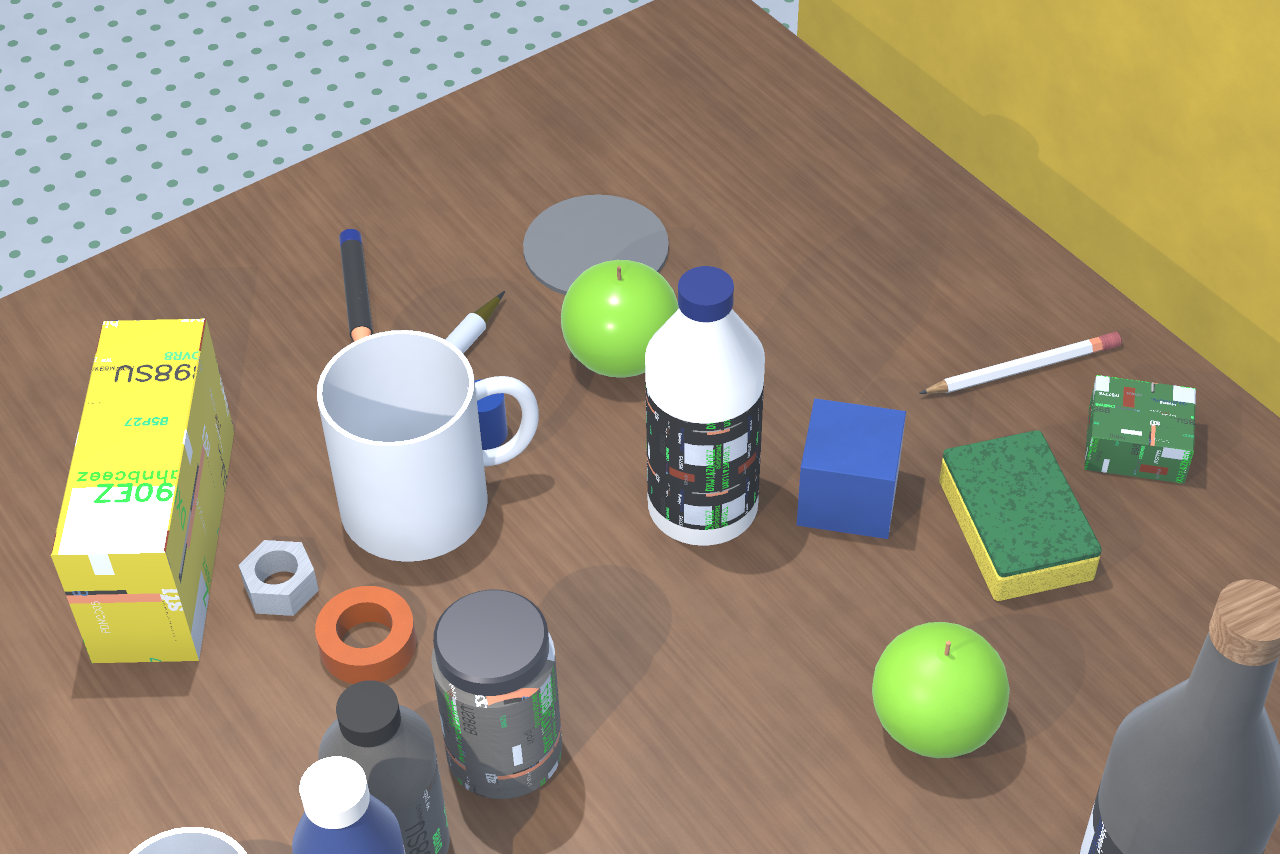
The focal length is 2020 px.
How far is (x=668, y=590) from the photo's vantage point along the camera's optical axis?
46.37 inches

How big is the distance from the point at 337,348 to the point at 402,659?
25.9 cm

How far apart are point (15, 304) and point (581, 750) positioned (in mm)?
519

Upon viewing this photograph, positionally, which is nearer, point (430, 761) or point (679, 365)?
point (430, 761)

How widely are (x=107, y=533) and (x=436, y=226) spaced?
390 millimetres

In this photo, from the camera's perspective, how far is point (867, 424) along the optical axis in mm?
1188

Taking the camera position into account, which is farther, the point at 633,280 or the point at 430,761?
the point at 633,280

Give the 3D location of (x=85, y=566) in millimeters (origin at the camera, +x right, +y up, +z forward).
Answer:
(-297, -75, 1081)

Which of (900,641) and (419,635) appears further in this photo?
(419,635)

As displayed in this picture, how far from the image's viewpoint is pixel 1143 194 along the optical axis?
142.3cm

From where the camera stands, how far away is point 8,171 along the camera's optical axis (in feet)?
9.096

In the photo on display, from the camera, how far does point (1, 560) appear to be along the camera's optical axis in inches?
47.23

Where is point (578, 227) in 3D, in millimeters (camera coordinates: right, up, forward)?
(-42, 136, 1377)

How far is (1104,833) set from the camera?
2.962 ft

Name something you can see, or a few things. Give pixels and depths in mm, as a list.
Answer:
- bottle (704, 414): 1111 mm
- pencil (1026, 364): 1281 mm

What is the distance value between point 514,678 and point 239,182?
1869mm

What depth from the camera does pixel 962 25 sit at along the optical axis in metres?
1.507

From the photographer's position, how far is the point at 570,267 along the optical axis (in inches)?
53.22
